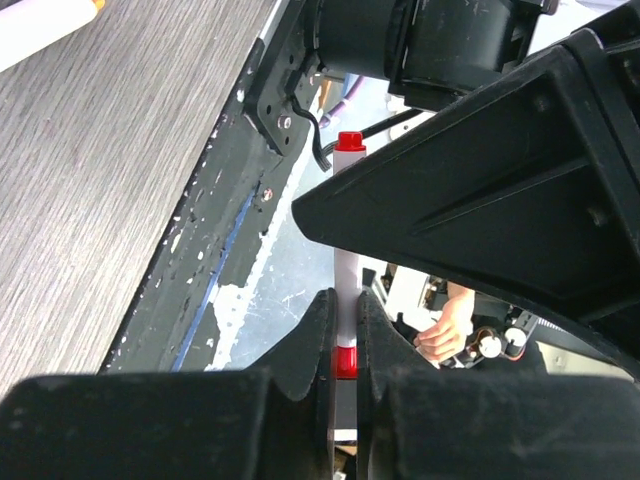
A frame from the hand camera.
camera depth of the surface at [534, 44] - 0.250 m
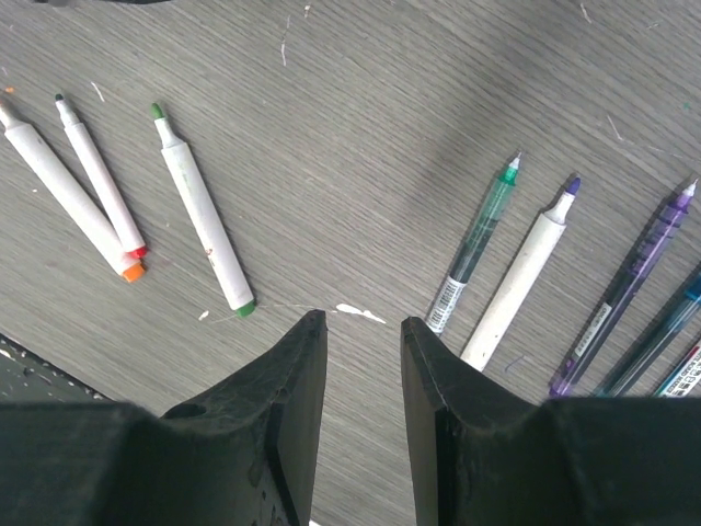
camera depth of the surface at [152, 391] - 0.299 m
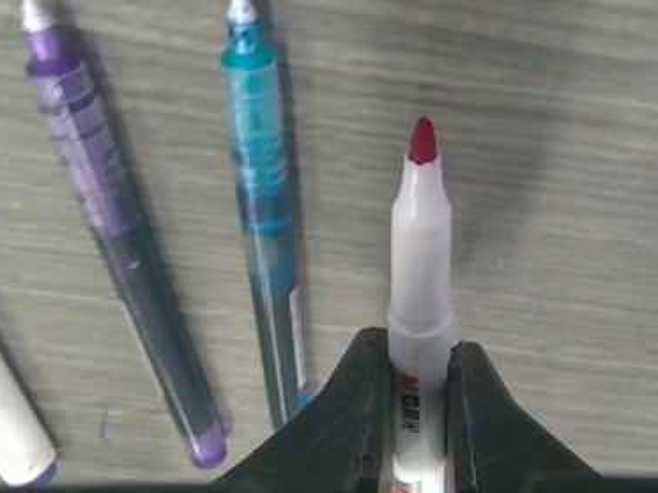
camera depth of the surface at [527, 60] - 0.128 m
